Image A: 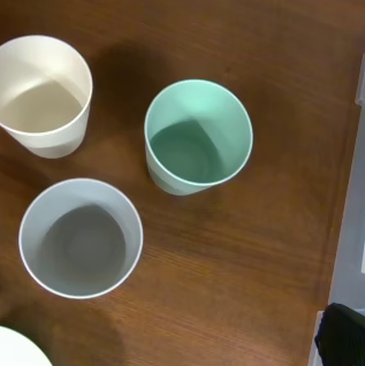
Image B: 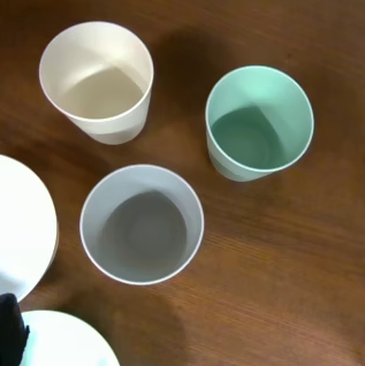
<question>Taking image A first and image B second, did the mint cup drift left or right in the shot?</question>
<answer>right</answer>
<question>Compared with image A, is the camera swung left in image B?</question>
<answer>yes</answer>
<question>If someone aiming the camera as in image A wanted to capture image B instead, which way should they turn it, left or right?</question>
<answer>left</answer>
